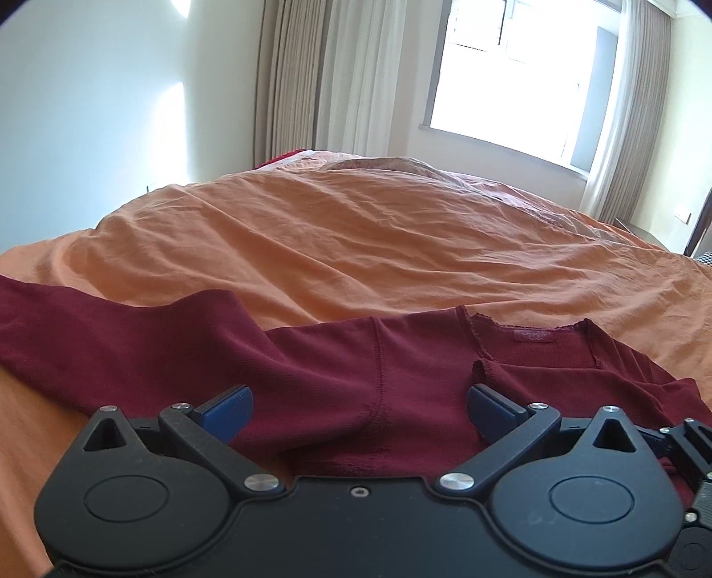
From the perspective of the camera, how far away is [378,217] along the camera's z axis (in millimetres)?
480

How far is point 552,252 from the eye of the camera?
1.711ft

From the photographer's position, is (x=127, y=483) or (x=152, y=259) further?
(x=152, y=259)

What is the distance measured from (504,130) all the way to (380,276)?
3.01m

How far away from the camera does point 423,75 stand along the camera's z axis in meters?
2.06

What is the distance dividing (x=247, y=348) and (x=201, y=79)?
2.21m

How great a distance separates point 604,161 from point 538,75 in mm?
1123

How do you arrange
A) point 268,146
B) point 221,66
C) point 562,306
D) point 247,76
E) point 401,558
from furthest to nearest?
point 268,146 > point 247,76 > point 221,66 > point 562,306 > point 401,558

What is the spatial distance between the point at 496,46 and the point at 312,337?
3.37 meters

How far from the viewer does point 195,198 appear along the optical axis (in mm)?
428

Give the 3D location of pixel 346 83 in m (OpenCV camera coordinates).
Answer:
(-0.105, -1.724, 2.159)

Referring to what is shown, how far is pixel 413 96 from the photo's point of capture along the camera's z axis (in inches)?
85.61

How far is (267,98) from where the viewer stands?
226.3cm

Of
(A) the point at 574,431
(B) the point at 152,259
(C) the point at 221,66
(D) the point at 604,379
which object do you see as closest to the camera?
(A) the point at 574,431

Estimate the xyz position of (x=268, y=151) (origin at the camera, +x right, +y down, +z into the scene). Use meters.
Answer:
(-0.772, -1.311, 2.519)

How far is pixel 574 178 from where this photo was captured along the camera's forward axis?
222.4 cm

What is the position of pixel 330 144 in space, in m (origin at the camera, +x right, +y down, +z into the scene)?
(-0.239, -1.313, 2.467)

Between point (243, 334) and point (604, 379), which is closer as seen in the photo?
point (243, 334)

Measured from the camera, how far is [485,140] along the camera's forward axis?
2268mm

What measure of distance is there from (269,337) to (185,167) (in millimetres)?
2045

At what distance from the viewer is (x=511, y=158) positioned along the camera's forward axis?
2.29 m

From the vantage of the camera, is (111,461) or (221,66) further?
(221,66)

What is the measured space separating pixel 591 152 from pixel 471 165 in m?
1.27
